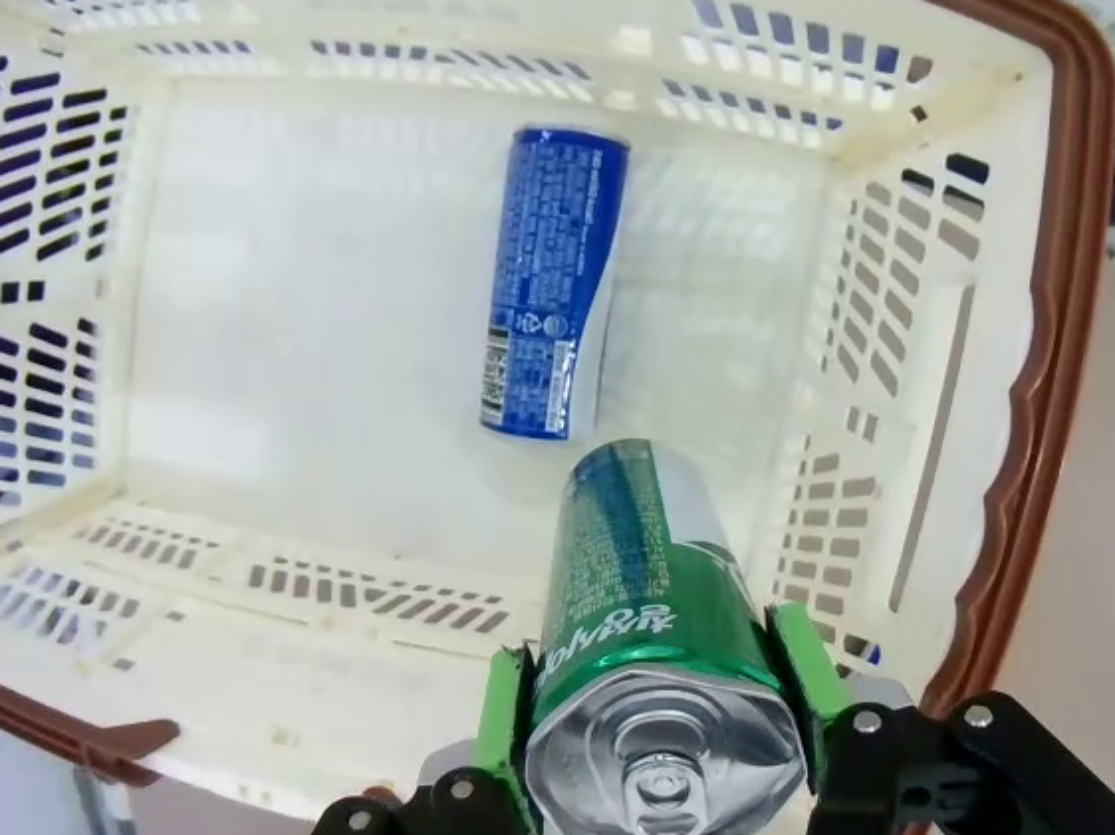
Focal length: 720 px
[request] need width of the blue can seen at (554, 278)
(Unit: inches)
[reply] About 1.7 inches
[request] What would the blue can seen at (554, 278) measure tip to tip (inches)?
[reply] About 5.0 inches
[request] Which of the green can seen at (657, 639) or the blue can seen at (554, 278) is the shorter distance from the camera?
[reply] The green can
